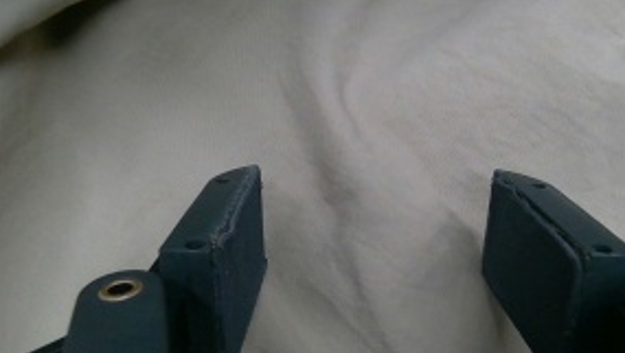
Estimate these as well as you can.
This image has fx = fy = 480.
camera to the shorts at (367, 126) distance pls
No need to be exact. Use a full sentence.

The camera is separated from the shorts at (367, 126) by 15 cm.

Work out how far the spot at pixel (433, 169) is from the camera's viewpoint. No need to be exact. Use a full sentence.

From where the picture was taken, the spot at pixel (433, 169) is about 14 cm away.

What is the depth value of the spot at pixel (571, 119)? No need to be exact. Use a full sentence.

The camera is separated from the spot at pixel (571, 119) by 15 cm.

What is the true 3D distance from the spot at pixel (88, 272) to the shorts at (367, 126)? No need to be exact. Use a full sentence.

The Euclidean distance from the spot at pixel (88, 272) to the shorts at (367, 126) measures 9 cm.

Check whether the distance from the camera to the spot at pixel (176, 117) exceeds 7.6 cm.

Yep

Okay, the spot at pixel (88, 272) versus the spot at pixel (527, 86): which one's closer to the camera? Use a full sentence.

In this photo, of the spot at pixel (88, 272) and the spot at pixel (527, 86), the one closer to the camera is the spot at pixel (88, 272).

